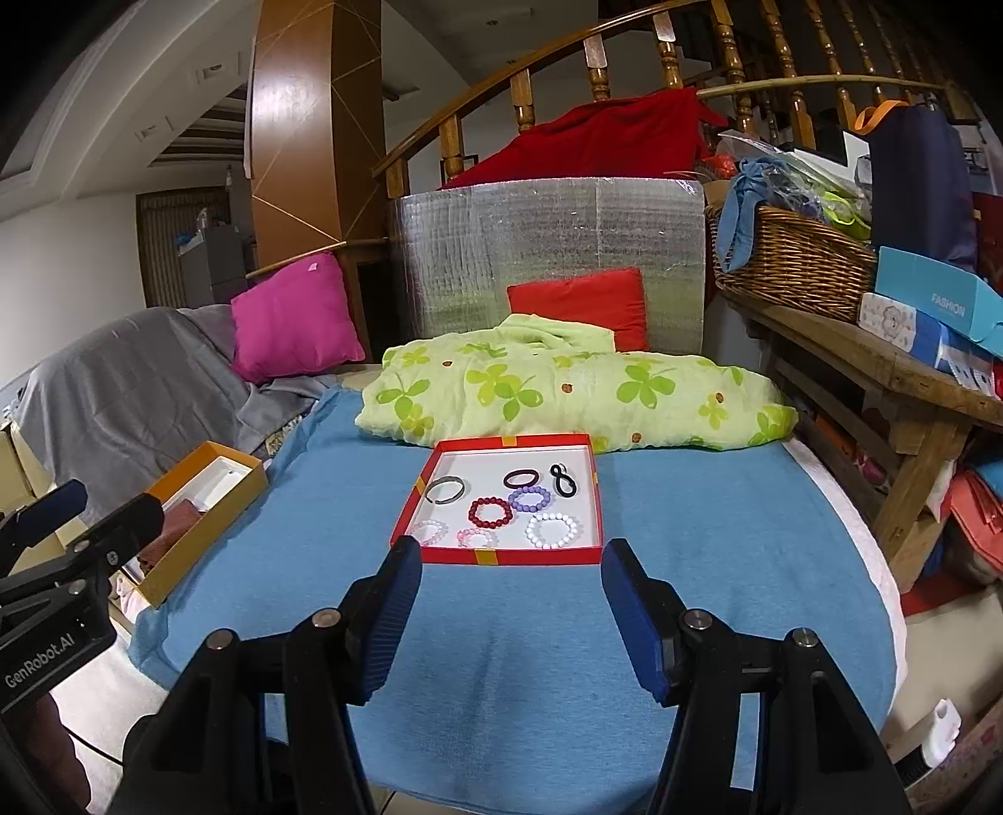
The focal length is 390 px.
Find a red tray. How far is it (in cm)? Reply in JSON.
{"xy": [501, 554], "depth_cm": 44.7}
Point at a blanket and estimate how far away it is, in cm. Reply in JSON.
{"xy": [533, 657], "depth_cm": 34.2}
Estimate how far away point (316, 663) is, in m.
0.062
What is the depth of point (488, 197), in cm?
101.6
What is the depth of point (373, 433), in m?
0.736
